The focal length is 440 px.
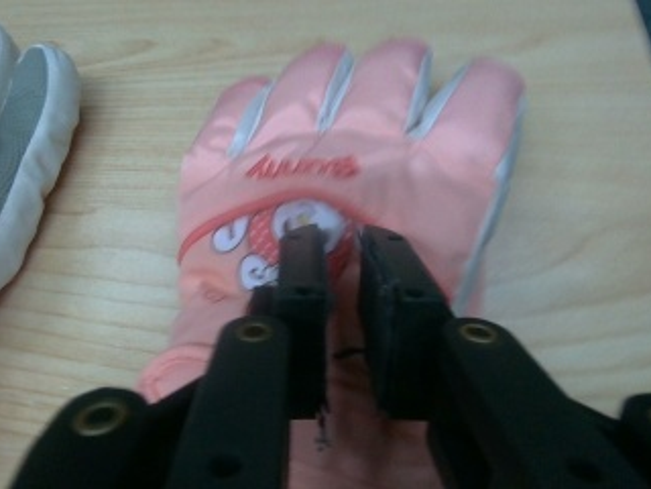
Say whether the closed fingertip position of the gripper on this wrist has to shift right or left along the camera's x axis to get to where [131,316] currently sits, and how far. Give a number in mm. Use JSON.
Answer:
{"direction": "left", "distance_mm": 70}

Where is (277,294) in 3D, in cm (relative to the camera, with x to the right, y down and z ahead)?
(-0.8, 0.9, 7.6)

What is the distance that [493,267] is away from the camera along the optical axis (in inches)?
6.13

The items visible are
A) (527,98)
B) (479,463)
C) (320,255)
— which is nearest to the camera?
(479,463)

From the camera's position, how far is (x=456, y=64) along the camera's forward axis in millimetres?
197

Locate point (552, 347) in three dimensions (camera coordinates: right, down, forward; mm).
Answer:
(71, 32, 144)

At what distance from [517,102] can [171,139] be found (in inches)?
5.22

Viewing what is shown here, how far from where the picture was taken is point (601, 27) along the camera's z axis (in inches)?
8.01

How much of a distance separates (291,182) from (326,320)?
0.047m

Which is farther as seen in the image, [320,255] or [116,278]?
[116,278]

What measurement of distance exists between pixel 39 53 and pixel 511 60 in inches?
7.75

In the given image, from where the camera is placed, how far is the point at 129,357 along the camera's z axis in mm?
146

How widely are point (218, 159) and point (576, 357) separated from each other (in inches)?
4.95

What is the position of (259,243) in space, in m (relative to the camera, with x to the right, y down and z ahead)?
(-0.016, 0.000, 0.106)

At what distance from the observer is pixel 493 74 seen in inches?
5.57

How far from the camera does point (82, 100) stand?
0.197 metres

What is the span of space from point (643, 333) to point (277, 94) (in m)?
0.137

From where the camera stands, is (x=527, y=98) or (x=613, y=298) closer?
(x=613, y=298)

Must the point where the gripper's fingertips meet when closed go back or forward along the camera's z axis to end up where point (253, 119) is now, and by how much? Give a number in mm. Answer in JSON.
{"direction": "forward", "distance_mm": 23}

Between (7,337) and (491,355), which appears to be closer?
(491,355)

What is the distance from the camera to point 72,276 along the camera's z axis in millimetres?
159

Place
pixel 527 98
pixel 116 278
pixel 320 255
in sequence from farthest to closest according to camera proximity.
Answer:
1. pixel 527 98
2. pixel 116 278
3. pixel 320 255

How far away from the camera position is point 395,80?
0.448 feet

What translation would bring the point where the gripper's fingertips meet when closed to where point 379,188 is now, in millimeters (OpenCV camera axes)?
(12, -21, 3)

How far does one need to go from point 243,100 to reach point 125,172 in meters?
0.069

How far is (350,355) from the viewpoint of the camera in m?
0.098

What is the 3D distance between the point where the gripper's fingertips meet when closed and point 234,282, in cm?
2.5
